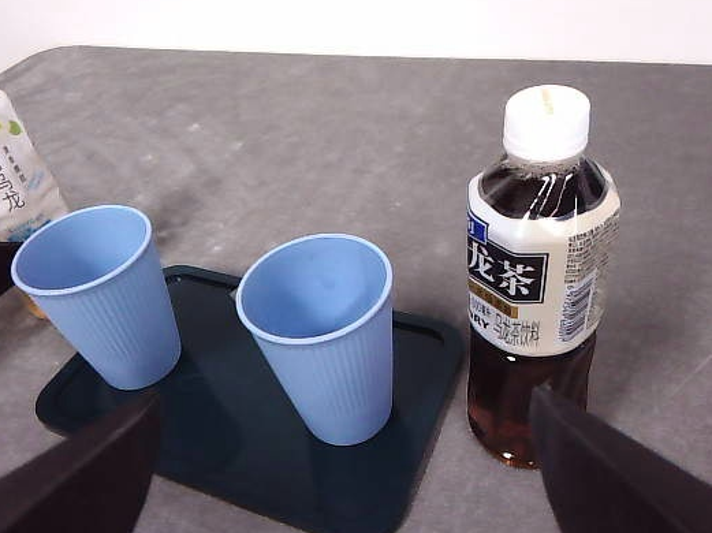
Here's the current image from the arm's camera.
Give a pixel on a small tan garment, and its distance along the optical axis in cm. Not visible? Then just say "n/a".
n/a
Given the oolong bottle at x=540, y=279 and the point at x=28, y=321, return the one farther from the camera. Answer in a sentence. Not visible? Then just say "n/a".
Seen from the camera, of the oolong bottle at x=540, y=279 and the point at x=28, y=321 the further one is the point at x=28, y=321.
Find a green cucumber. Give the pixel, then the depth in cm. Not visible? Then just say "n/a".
n/a
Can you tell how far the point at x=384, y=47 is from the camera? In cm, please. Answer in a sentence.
Relative to the camera, the point at x=384, y=47 sits at a depth of 76 cm.
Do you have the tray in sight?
Yes
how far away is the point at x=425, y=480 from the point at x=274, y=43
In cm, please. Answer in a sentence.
From the point at x=274, y=43 to the point at x=425, y=480 it is 64 cm.
